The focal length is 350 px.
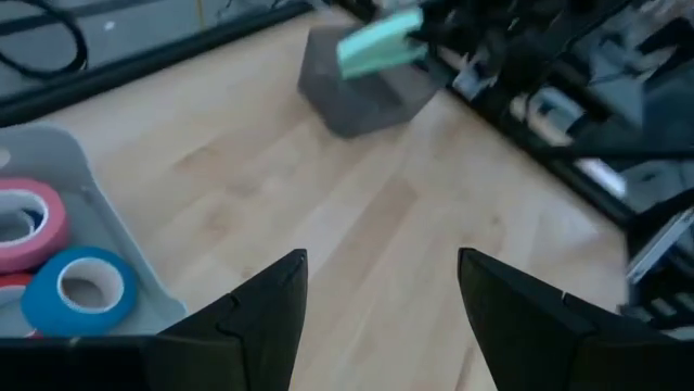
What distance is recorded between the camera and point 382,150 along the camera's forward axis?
0.509 meters

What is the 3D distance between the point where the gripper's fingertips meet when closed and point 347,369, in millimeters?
259

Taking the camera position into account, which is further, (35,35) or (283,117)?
(35,35)

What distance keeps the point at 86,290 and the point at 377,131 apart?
39.6 cm

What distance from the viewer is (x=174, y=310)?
0.813 ft

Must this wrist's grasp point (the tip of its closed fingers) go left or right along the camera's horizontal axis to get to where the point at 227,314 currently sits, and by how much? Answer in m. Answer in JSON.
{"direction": "left", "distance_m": 0.033}

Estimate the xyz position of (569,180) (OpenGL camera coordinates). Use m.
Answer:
(0.418, 0.035, -0.662)

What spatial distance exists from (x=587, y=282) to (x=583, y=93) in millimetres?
519

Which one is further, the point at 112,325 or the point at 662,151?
the point at 662,151

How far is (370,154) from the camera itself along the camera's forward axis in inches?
19.48

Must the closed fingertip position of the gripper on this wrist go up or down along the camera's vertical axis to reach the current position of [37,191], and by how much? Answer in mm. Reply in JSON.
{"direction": "up", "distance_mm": 24}

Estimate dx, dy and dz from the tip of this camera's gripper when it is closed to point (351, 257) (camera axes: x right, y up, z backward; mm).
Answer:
(-8, -46, -283)

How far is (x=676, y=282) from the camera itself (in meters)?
0.660

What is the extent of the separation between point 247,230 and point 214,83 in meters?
0.211

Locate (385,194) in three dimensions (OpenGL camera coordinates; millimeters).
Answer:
(47, 6, -465)

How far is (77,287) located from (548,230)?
61.3 cm

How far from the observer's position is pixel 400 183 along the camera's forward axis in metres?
0.488

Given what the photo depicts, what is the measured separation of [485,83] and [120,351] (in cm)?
75.4

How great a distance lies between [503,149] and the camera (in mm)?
646

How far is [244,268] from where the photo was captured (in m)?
0.338

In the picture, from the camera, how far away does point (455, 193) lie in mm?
525

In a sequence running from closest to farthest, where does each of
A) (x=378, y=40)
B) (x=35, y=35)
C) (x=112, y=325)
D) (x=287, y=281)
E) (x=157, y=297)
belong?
(x=287, y=281), (x=112, y=325), (x=157, y=297), (x=378, y=40), (x=35, y=35)

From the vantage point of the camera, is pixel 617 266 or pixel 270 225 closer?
pixel 270 225

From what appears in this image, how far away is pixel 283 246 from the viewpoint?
367mm

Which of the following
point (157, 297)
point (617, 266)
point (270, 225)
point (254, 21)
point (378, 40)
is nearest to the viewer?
point (157, 297)

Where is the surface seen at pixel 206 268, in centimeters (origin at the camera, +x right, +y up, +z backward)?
(-13.2, -6.4, -32.3)

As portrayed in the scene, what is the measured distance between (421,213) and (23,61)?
1.556 metres
